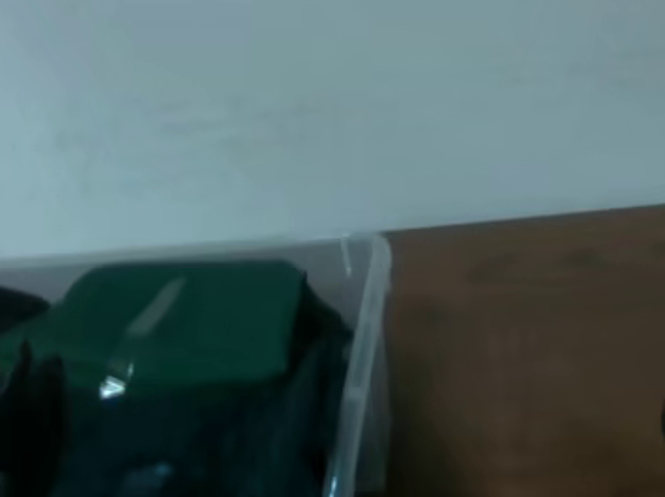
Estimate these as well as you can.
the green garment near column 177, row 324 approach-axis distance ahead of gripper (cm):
19.2
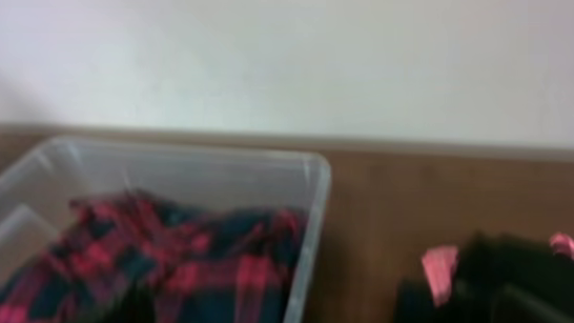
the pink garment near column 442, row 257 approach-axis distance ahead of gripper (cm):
27.1
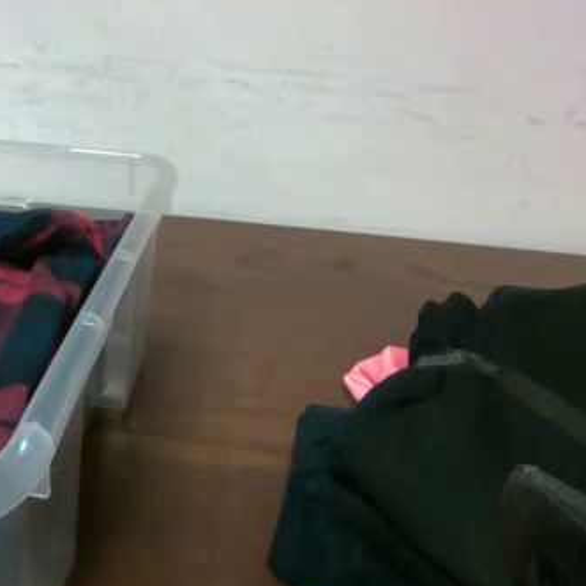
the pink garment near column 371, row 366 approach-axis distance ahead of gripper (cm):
24.3
